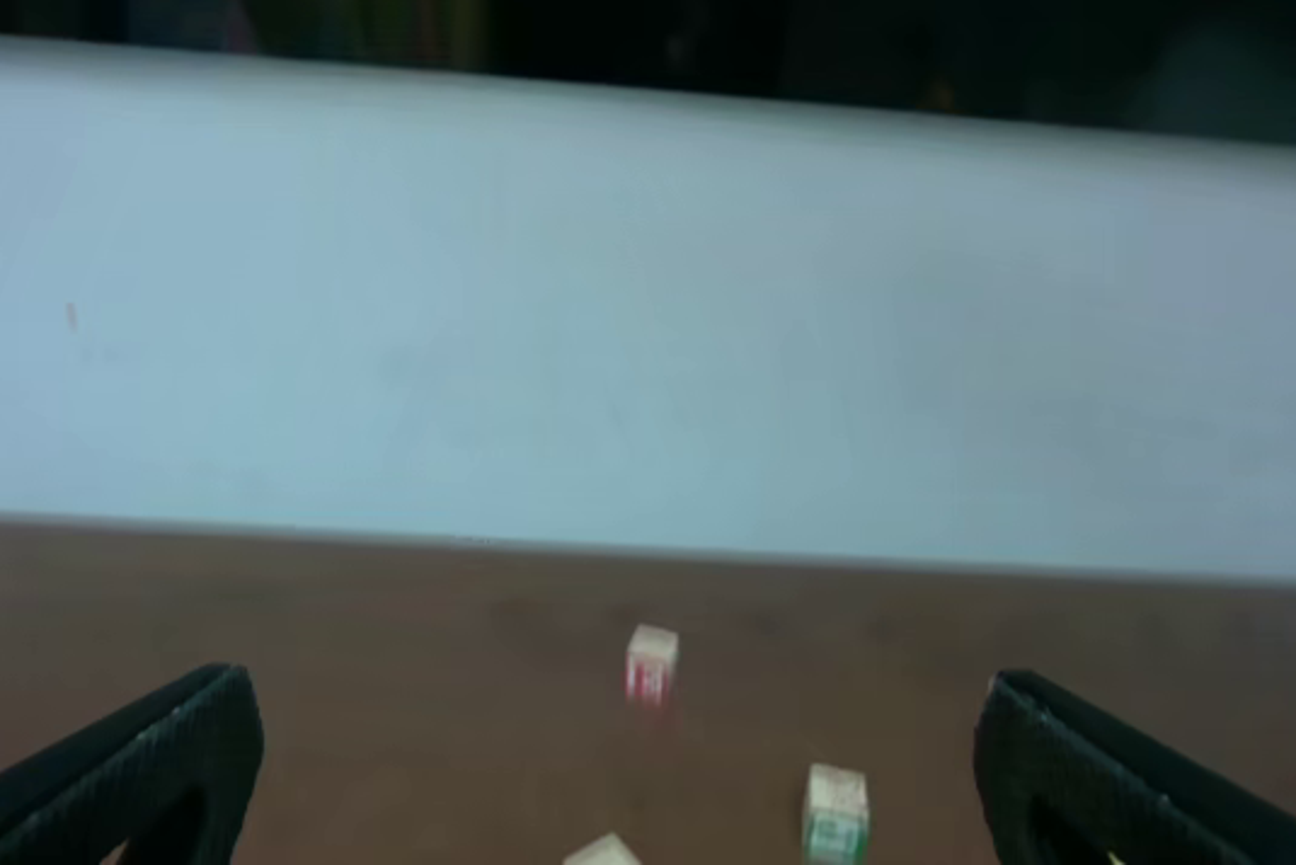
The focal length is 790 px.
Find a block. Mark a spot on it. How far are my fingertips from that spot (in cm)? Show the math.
Where the fingertips would meet: at (604, 708), depth ≈ 9.5 cm
Block: at (834, 791), depth ≈ 42.3 cm
Forward = object depth − fingertip depth = 42.3 − 9.5 = 32.8 cm
Right of the fingertips ≈ 12.1 cm
Down from the fingertips ≈ 16.2 cm
Total distance = √(forward² + right² + down²) = √(32.8² + 12.1² + 16.2²) = 38.5 cm
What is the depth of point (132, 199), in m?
0.613
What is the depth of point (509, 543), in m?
0.722
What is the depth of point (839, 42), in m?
0.619
